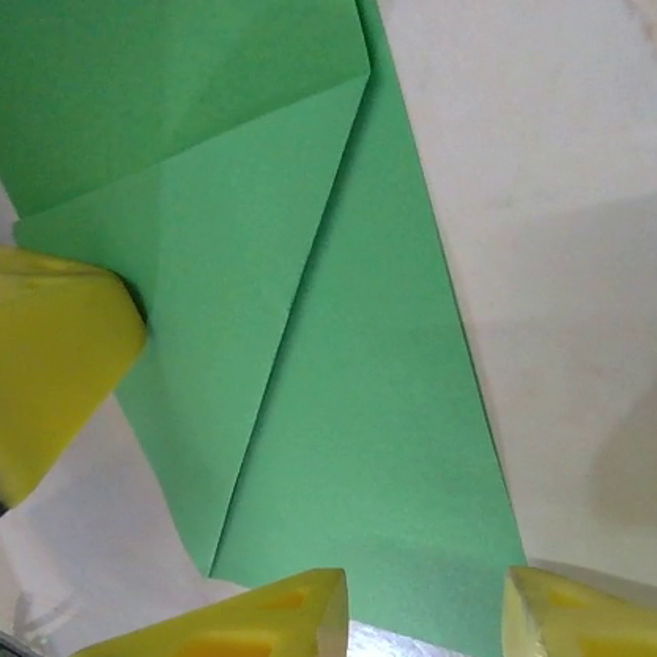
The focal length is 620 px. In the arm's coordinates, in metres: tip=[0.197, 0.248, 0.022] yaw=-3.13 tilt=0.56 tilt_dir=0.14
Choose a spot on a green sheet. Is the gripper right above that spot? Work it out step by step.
Green sheet: at (174, 161)
Where the gripper would land: (461, 553)
Offset right in the image: about -0.053 m
Offset up in the image: about 0.057 m
Image right, in the arm's axes = (cos(yaw), sin(yaw)) = (cos(-3.13), sin(-3.13)) = (-1.000, -0.012)
Image up, in the arm's axes = (-sin(yaw), cos(yaw)) = (0.012, -1.000)
Move = offset right * image right + offset up * image up = -0.053 * (-1.000, -0.012) + 0.057 * (0.012, -1.000) = (0.054, -0.056) m
Target = tip + move = (0.197, 0.248) + (0.054, -0.056) = (0.251, 0.192) m
Distance to move = sqrt(0.054^2 + (-0.056)^2) = 0.078 m
Lined up (within 0.02 m)? 0.078 >= 0.02, so no
